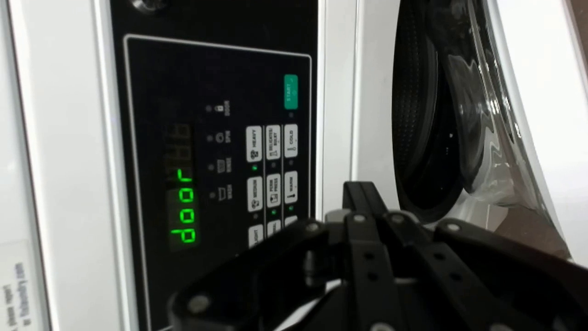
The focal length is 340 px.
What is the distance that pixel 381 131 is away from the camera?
31.7cm

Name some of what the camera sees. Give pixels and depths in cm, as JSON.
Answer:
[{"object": "keypad block", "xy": [206, 78], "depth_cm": 19.5}, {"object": "display", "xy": [186, 193], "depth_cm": 19.9}]

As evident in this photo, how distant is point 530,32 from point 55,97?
12.48 inches

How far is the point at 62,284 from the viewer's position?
167mm

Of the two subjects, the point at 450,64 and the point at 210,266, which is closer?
the point at 210,266

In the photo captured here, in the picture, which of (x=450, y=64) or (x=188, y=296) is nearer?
(x=188, y=296)

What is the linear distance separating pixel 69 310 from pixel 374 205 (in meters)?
0.16

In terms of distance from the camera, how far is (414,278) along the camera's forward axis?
0.10 m

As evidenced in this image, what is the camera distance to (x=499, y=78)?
0.30m

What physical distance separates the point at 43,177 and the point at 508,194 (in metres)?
0.45

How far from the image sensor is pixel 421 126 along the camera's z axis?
0.70 metres

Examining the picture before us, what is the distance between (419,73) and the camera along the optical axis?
685 millimetres

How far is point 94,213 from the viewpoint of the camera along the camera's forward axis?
17.1cm

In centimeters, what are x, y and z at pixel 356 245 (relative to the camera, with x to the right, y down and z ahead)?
(1.8, 2.4, 10.3)

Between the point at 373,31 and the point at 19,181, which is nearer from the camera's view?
the point at 19,181

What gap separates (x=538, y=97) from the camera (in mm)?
264

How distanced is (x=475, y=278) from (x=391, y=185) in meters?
0.26

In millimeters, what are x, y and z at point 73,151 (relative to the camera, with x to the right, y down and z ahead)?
(-107, -7, 162)
